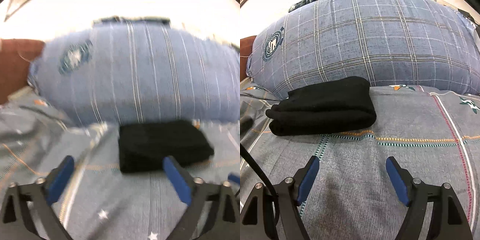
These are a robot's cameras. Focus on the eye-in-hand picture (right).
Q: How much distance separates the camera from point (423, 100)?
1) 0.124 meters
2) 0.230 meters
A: 2) 0.230 meters
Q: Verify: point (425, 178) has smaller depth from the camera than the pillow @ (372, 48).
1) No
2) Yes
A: 2) Yes
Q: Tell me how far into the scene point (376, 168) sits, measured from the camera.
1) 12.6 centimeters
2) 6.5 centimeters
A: 1) 12.6 centimeters
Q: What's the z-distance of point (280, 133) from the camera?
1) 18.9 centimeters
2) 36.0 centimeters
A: 1) 18.9 centimeters
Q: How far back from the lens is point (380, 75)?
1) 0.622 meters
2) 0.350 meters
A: 2) 0.350 meters
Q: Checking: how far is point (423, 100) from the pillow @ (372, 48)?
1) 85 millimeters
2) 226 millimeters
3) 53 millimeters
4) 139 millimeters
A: 2) 226 millimeters
